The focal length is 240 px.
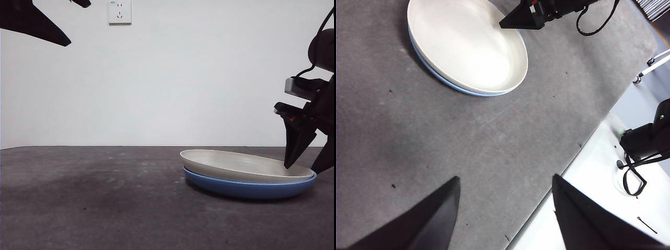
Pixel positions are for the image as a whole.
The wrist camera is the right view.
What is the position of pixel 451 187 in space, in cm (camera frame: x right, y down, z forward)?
(-2.5, 2.8, 10.6)

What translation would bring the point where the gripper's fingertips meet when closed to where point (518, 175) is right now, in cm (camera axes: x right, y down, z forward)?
(1.7, 4.7, 23.6)

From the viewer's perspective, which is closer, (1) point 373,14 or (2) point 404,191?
(2) point 404,191

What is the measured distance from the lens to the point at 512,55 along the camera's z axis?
1.421 ft

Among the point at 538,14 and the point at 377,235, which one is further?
the point at 538,14

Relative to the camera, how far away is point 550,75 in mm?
479

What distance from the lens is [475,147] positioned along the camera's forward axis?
1.119 ft

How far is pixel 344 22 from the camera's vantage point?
0.312 metres

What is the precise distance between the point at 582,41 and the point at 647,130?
26.2 centimetres

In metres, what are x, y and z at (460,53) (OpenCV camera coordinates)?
(-0.075, -0.116, 0.382)

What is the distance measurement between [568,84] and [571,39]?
0.138m

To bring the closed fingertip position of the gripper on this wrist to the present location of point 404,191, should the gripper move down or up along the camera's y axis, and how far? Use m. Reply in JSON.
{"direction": "down", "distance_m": 0.048}

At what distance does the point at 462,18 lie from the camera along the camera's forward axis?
0.411m

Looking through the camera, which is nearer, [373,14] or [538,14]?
[373,14]

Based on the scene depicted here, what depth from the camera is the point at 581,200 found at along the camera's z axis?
0.092 m

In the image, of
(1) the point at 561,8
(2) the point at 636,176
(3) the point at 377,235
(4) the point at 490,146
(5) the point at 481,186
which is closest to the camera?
(3) the point at 377,235

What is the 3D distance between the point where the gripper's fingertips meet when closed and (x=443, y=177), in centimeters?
20.2

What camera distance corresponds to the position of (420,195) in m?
0.283

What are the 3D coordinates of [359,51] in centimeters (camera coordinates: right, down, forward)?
(-19.1, -9.5, 30.7)

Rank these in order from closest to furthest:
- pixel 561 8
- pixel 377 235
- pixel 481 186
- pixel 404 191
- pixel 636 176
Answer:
1. pixel 377 235
2. pixel 404 191
3. pixel 481 186
4. pixel 561 8
5. pixel 636 176

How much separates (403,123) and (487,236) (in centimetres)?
17.9

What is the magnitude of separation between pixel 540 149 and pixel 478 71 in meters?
0.164

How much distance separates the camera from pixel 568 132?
44.4cm

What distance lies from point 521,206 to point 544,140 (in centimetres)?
12.0

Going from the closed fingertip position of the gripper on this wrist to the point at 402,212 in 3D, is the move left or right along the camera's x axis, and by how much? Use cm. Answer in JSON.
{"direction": "left", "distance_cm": 11.8}

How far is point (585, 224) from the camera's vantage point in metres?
0.081

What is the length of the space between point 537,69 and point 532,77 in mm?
26
